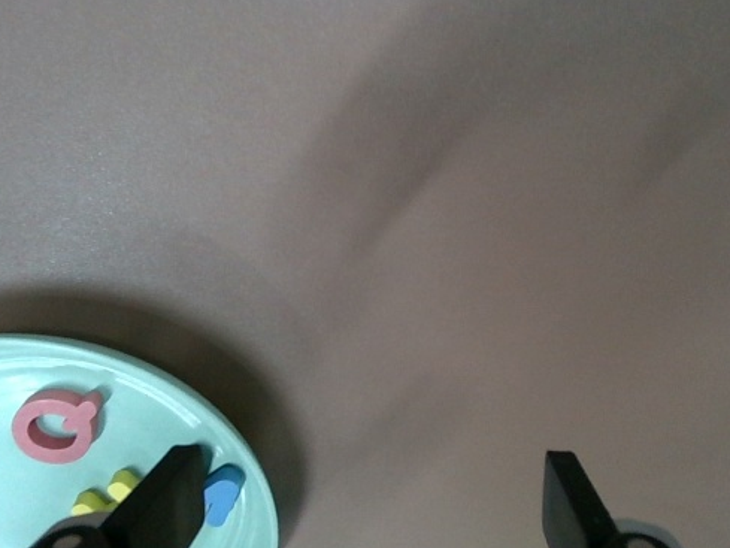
Input: Pick the nearer of the spot at x=27, y=306 and the spot at x=611, y=493.
Output: spot at x=27, y=306
Input: Please report the distance between the lens and the spot at x=554, y=423. I need it in meters. Leave out the unit.
Output: 0.283
Input: dist the spot at x=611, y=493 to the spot at x=497, y=447, in meters? Leave out the unit.
Output: 0.075
Input: Please verify whether the lens is less than 0.1 metres from the spot at x=603, y=97.
Output: no
